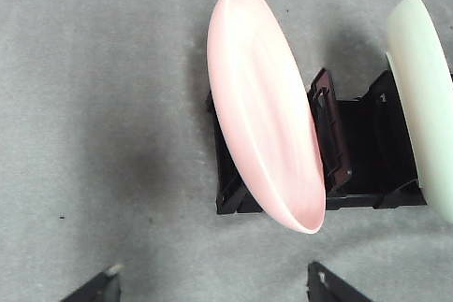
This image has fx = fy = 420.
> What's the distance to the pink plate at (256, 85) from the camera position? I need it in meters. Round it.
That's 0.35 m.
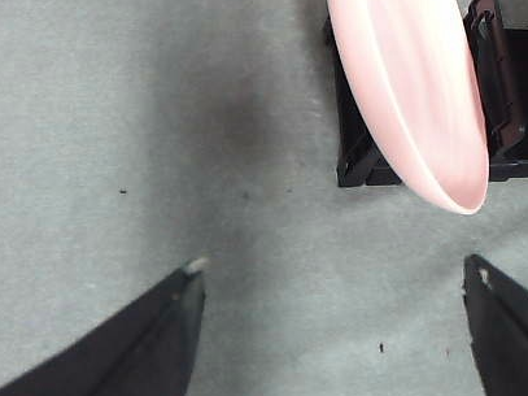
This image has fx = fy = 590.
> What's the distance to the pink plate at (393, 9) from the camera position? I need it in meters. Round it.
That's 0.35 m.
